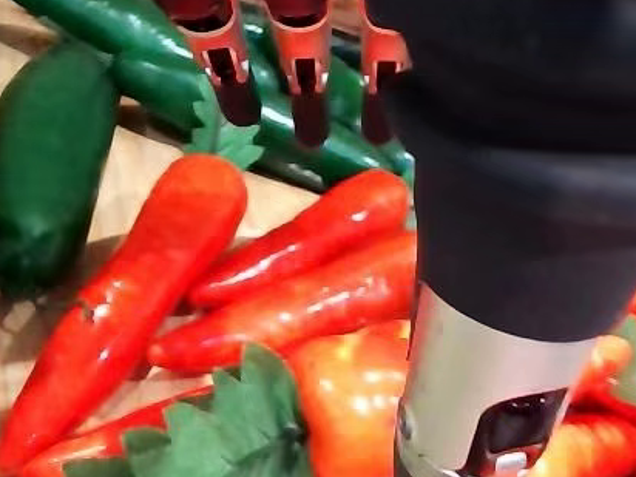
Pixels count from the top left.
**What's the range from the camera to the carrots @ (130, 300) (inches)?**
I'd say 7.1 inches.

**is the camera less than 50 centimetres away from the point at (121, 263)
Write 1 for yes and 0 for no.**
1

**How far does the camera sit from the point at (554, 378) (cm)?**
Looks like 6.7 centimetres.

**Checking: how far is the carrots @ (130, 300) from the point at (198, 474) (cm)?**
Best guess: 8.5 centimetres.

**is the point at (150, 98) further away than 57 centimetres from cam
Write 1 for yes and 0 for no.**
0

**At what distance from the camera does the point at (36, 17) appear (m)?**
About 0.309 metres from the camera.

